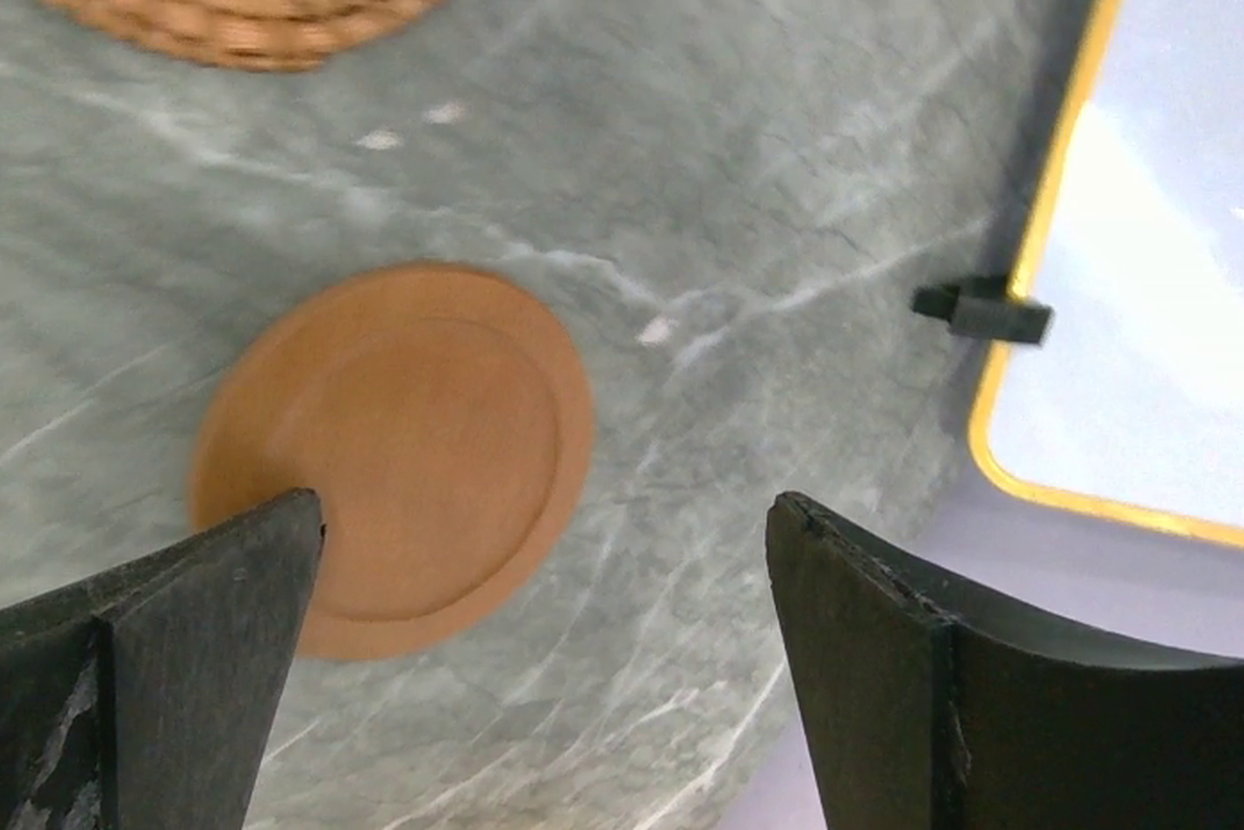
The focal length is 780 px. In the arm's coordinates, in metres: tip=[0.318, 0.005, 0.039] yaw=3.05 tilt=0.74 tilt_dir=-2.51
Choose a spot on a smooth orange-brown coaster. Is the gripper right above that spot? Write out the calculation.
Smooth orange-brown coaster: at (406, 401)
Where the gripper would land: (472, 454)
Gap right in the image ≈ -0.014 m
Gap up in the image ≈ 0.016 m
Image right, in the arm's axes = (cos(yaw), sin(yaw)) = (cos(3.05), sin(3.05)) = (-0.996, 0.091)
Image up, in the arm's axes = (-sin(yaw), cos(yaw)) = (-0.091, -0.996)
Move = gap right · image right + gap up · image up = -0.014 · (-0.996, 0.091) + 0.016 · (-0.091, -0.996) = (0.012, -0.017) m
Target = tip + move = (0.318, 0.005) + (0.012, -0.017) = (0.330, -0.012) m
Distance to move = √(0.012² + (-0.017)²) = 0.021 m
Lined up (within 0.02 m)? 0.021 ≥ 0.02, so no
